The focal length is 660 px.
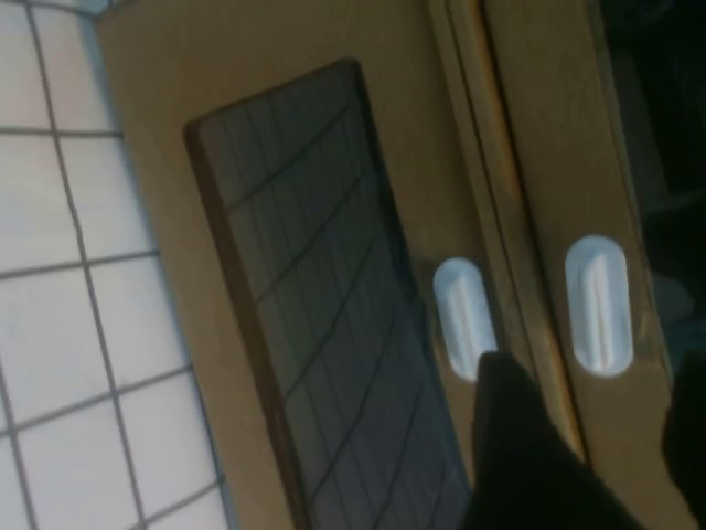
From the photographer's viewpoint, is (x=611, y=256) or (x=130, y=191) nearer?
(x=611, y=256)

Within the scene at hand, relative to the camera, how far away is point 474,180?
0.203 metres

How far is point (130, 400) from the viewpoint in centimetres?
26.0

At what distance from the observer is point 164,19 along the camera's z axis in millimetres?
236

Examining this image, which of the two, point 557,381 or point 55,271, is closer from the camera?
point 557,381

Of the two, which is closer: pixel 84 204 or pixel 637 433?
pixel 637 433

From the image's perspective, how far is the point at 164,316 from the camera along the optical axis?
280mm

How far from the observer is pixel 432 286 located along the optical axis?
0.218 m

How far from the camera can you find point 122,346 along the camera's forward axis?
261 mm

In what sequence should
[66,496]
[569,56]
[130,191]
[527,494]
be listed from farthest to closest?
1. [130,191]
2. [66,496]
3. [569,56]
4. [527,494]

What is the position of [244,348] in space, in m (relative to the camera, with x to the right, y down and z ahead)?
(-0.038, 0.029, 0.251)

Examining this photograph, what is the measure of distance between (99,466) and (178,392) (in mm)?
45

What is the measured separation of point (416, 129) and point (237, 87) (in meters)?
0.067

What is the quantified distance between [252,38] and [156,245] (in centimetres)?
10.1

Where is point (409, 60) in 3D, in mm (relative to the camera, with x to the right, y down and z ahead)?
(20, -65, 204)

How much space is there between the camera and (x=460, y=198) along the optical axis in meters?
0.207

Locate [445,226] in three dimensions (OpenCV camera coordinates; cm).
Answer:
(3.2, -1.5, 21.2)

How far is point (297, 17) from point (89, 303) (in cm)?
13.0

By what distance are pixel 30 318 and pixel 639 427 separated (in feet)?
0.657

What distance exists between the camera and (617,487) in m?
0.201

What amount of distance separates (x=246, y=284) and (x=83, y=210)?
0.071 metres

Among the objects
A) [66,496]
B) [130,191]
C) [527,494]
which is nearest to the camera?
[527,494]

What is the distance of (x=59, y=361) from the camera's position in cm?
23.9
